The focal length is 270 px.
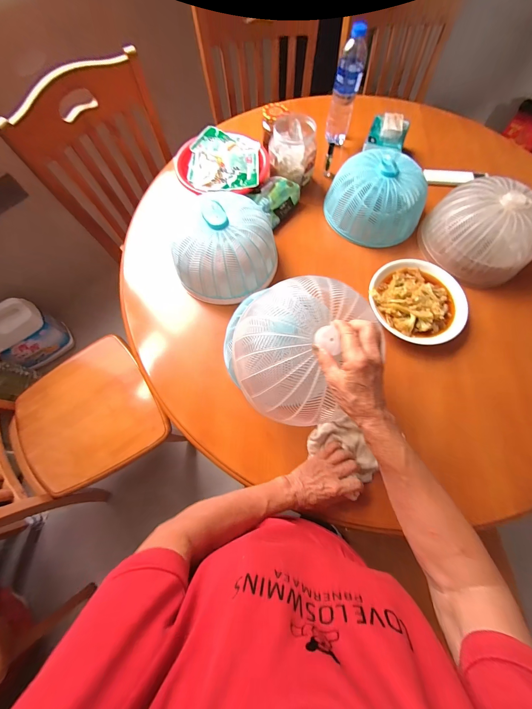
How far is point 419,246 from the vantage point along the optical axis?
0.667 meters

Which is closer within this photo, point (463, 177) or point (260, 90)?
point (463, 177)

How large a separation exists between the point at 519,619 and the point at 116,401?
3.125ft

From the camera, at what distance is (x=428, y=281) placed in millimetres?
599

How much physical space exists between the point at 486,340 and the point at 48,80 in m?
1.176

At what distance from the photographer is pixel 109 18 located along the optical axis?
4.028ft

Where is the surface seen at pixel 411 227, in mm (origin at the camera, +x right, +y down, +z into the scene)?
(359, -313, 663)

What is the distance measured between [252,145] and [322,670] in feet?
2.973

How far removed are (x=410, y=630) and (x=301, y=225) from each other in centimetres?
73.8

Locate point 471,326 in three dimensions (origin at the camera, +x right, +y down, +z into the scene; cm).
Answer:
(44.4, -6.1, 58.0)

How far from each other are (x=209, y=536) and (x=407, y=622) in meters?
0.214

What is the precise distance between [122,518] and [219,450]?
3.311 ft

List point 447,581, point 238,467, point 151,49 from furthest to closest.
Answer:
point 151,49 → point 238,467 → point 447,581

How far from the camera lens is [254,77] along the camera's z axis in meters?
0.977

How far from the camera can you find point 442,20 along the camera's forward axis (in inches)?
36.50

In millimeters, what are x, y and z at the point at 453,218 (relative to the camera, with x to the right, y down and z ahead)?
(408, -296, 585)

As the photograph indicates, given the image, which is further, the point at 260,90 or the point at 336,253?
the point at 260,90

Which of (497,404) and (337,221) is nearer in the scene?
(497,404)

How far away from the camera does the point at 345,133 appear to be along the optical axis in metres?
0.776

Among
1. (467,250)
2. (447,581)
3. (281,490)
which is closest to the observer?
(447,581)

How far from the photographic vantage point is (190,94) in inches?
58.58

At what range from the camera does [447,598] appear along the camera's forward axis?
261mm

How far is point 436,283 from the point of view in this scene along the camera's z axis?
1.955 ft
